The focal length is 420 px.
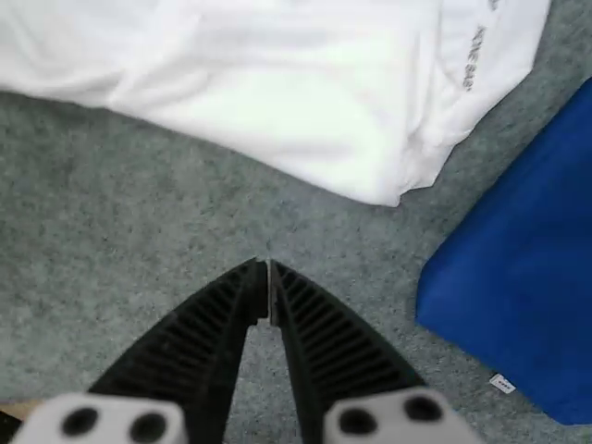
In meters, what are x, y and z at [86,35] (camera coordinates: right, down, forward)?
(-0.090, -0.080, 0.185)

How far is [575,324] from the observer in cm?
22.1

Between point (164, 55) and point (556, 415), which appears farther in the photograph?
point (556, 415)

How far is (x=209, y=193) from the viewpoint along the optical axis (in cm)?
21.2

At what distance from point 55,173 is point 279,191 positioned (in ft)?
0.363

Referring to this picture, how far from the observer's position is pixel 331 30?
0.186m

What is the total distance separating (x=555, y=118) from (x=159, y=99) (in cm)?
18.5

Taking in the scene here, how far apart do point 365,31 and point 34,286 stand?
213 millimetres

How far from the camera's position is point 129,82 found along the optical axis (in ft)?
0.631

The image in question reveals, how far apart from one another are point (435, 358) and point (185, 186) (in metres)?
0.175

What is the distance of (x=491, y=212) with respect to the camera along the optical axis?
201mm

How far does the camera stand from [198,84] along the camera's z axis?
0.193m

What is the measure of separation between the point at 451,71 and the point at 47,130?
7.51 inches

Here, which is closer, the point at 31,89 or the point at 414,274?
the point at 31,89

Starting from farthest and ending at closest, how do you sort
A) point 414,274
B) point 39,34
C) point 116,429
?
point 414,274 → point 39,34 → point 116,429

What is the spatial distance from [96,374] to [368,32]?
0.784ft

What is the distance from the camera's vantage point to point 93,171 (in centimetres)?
20.7

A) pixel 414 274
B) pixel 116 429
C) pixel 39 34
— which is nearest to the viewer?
pixel 116 429

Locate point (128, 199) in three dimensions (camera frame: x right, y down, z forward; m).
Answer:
(-0.082, -0.010, 0.213)

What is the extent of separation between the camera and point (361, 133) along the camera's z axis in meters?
0.202

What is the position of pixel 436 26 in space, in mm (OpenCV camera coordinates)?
(64, -85, 186)

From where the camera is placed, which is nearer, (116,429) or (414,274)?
(116,429)

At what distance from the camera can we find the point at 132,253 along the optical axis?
0.732ft
